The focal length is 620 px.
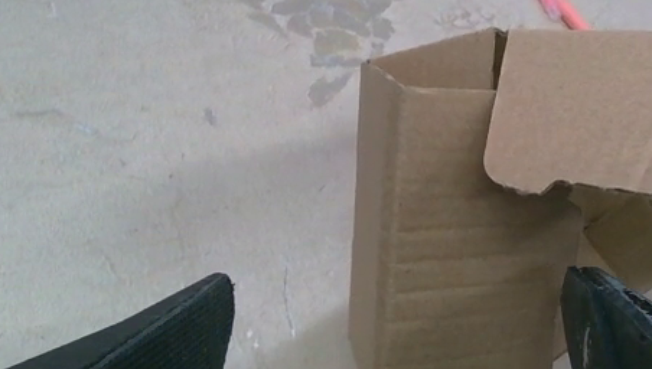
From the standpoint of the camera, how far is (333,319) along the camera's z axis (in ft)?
0.870

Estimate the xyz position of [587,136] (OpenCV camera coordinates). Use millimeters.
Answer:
(53, -10, 118)

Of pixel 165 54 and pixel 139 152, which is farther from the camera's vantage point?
pixel 165 54

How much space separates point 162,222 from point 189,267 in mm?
23

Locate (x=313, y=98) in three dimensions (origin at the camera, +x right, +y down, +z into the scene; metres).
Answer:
(-0.005, -0.045, 0.332)

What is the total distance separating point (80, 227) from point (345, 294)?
109 millimetres

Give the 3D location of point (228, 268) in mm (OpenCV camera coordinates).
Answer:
(-39, 35, 267)

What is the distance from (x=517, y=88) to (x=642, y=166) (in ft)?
0.114

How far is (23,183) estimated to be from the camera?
0.882ft

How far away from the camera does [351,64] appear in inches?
13.95

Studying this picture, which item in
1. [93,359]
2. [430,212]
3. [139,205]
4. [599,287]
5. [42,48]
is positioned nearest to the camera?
[93,359]

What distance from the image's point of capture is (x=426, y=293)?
0.501ft

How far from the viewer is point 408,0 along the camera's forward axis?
1.322 feet

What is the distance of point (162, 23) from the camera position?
0.336 m

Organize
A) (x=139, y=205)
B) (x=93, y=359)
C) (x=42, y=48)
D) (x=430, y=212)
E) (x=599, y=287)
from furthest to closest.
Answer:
(x=42, y=48), (x=139, y=205), (x=430, y=212), (x=599, y=287), (x=93, y=359)

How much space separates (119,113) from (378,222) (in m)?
0.184

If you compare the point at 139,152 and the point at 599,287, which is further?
the point at 139,152

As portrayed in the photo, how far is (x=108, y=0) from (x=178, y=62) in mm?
50

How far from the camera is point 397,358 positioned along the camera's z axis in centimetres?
15.8

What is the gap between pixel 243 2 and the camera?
36.0cm

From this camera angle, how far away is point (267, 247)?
0.911 feet

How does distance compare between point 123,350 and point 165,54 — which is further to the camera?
point 165,54

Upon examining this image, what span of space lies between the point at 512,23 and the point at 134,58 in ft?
0.816
